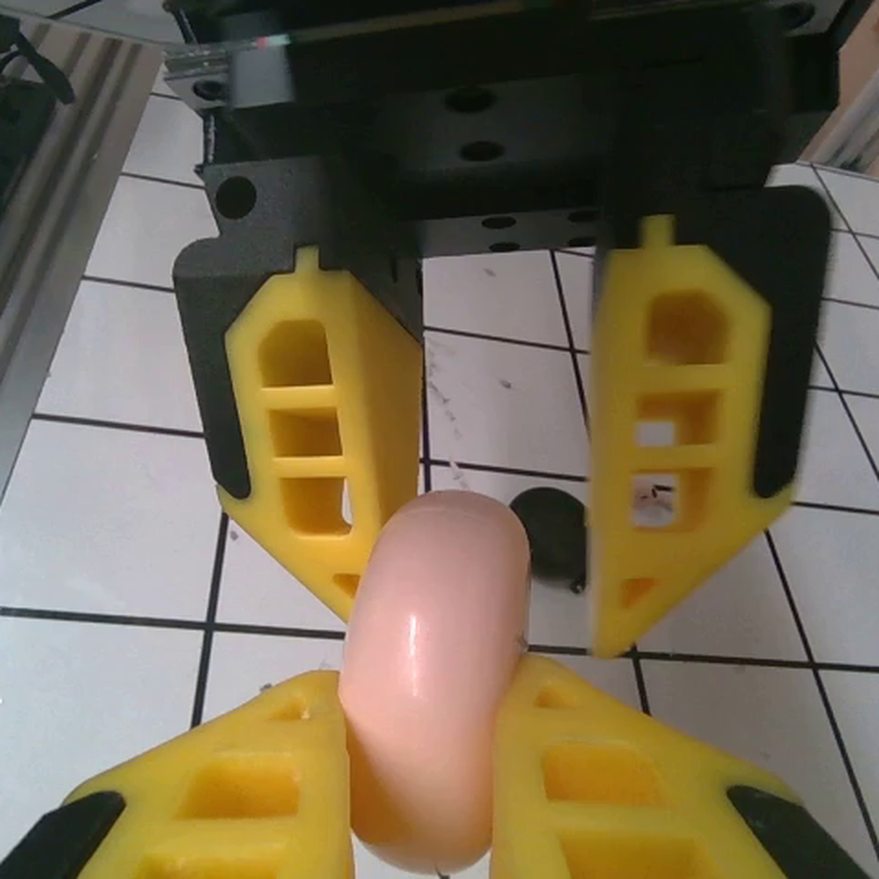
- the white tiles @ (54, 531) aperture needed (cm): 9
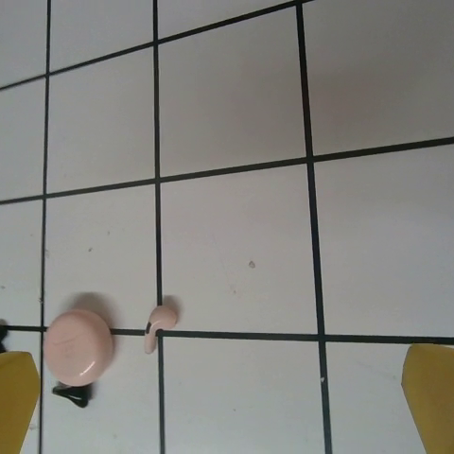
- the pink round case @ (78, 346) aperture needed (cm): 5
